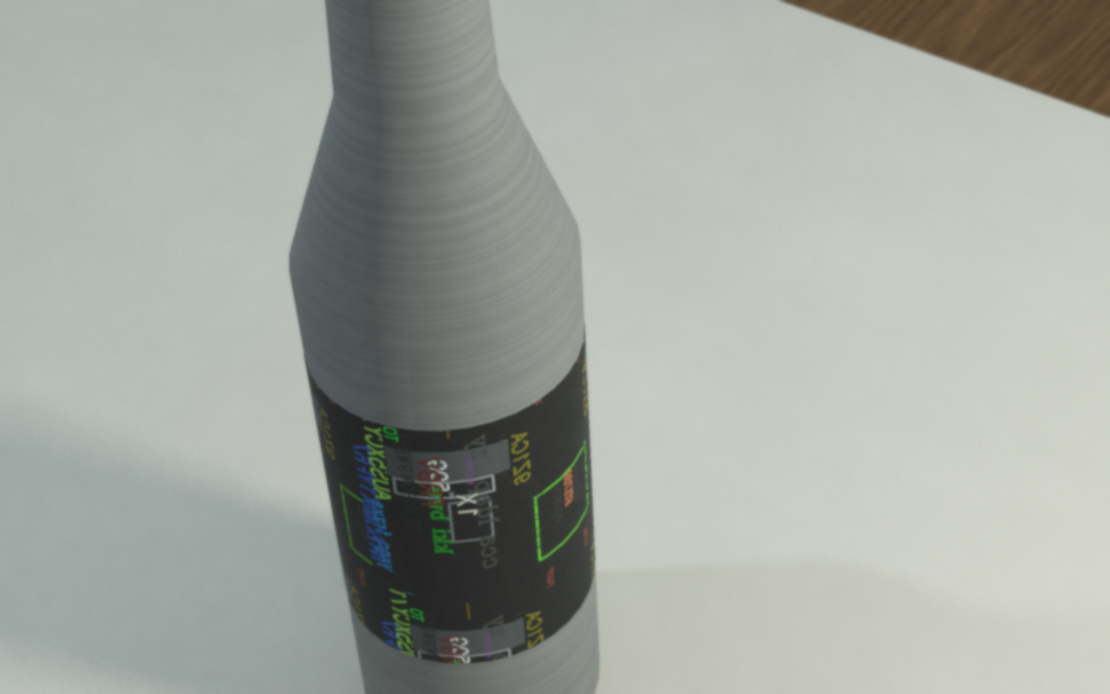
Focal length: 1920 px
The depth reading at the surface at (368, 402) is 39 centimetres.
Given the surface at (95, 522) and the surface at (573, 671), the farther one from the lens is the surface at (95, 522).
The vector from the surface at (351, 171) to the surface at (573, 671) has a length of 15 centimetres.
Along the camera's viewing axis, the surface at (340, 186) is 37 centimetres out.
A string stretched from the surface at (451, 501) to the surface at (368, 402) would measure 3 centimetres.
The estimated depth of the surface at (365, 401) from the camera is 39 centimetres.
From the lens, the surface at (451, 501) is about 40 centimetres away.
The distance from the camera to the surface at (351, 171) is 36 centimetres.
